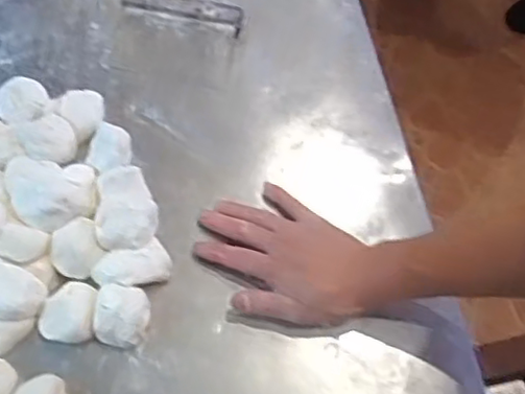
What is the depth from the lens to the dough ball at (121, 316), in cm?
60.9
